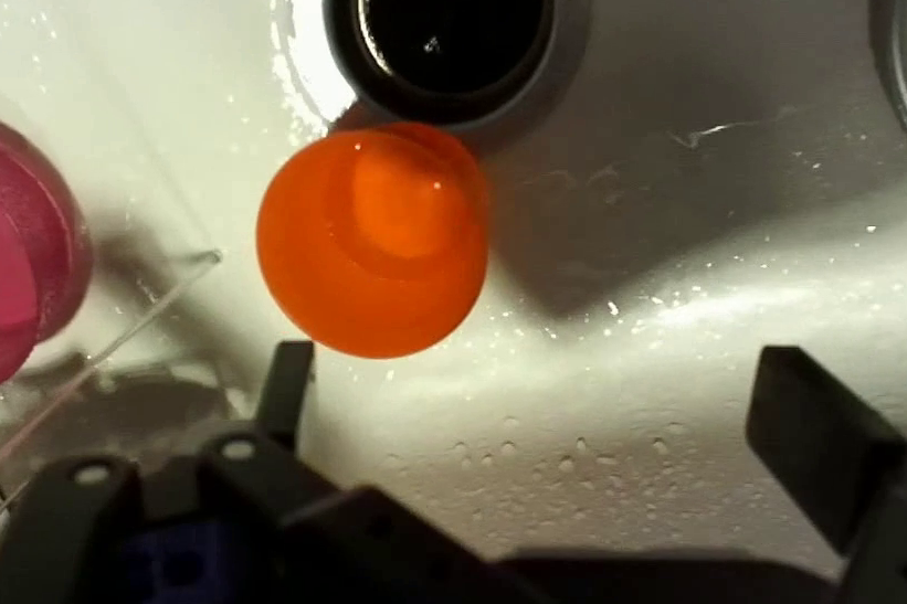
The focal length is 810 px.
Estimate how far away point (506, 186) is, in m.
0.327
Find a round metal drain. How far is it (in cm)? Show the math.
Pixel: (434, 31)
Edge pixels: (289, 17), (589, 17)
Apparent span = 589 - 289 = 300 px
Real span ≈ 11.5 cm
Depth = focal length * real span / apparent span = 810 * 11.5 / 300 = 31.1 cm
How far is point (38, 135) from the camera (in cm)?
36.2
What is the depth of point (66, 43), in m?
0.342
